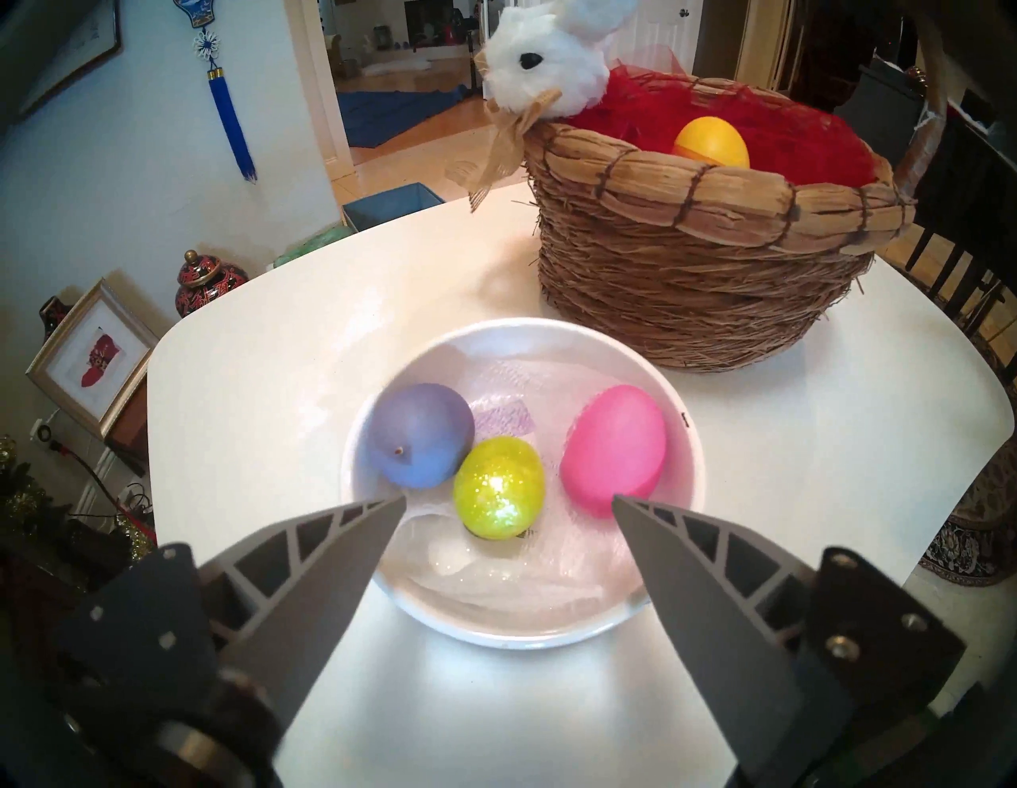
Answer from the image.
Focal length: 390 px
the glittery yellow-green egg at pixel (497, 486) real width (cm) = 3
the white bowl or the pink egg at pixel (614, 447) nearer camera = white bowl
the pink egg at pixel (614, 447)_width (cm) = 4
